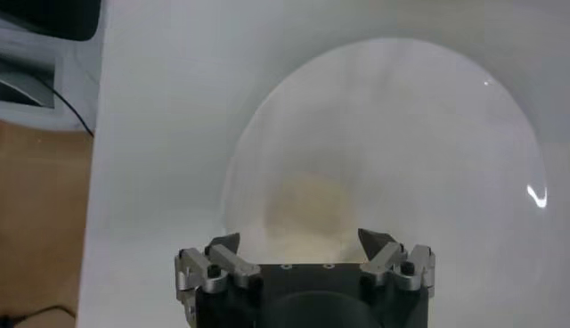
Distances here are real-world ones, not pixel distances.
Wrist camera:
| Distance (the spot at [517, 193], the spot at [100, 299]) | 40.1 centimeters |
| closest to lens, the spot at [272, 274] or the spot at [332, 31] | the spot at [272, 274] |
| 3D distance between the spot at [272, 274] and the spot at [503, 120] | 26.0 centimeters |
| dist the spot at [15, 201] to the spot at [332, 31] | 118.6 centimeters |
| the spot at [30, 118]-the spot at [15, 201] closer to camera | the spot at [30, 118] |
| the spot at [517, 193] camera distance | 28.6 centimeters |
| distance from camera to the spot at [503, 120] | 27.2 centimeters |
